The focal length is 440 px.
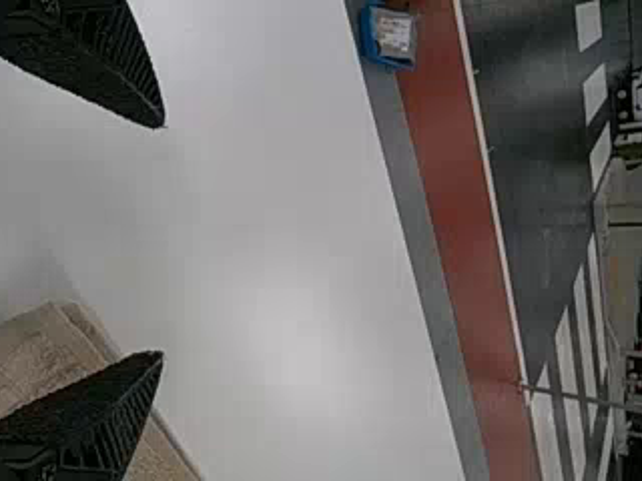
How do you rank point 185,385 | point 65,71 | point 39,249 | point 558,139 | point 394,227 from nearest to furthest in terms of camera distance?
point 65,71 < point 39,249 < point 185,385 < point 394,227 < point 558,139

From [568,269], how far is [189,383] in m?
5.092

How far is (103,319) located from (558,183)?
484.2 cm

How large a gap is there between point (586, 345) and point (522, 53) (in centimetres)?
361.8

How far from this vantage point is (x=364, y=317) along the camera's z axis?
0.424 metres

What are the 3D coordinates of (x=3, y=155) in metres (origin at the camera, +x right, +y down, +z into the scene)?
(-0.151, -0.041, 0.211)

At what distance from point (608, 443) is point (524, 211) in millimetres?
4798

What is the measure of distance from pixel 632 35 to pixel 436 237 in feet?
33.798

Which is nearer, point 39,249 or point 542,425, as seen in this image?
point 39,249

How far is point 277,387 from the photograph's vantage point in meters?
0.340

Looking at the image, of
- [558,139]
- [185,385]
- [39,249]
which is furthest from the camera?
[558,139]

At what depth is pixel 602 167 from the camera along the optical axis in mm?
6324

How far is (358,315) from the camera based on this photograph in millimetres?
416

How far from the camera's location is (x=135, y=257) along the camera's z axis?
0.845ft

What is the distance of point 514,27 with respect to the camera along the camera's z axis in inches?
132.15

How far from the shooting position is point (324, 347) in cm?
38.0

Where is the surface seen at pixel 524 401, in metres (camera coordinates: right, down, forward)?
(1.611, 1.277, 3.357)

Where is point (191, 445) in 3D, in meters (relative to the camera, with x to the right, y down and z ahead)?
(-0.083, 0.133, 0.284)

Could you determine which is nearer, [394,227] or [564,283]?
[394,227]

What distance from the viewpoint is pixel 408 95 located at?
82.34 inches

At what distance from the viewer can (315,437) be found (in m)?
0.372

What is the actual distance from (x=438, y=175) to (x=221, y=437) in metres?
2.196

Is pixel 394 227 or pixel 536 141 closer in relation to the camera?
pixel 394 227
